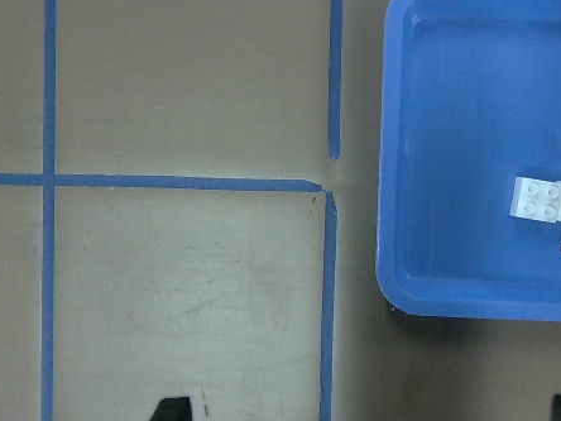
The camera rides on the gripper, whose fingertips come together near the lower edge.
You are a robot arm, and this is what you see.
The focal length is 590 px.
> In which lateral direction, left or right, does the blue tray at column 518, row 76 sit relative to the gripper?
right
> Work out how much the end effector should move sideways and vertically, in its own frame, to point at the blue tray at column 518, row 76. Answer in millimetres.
right 141, up 115
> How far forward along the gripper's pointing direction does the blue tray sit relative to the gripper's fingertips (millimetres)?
340
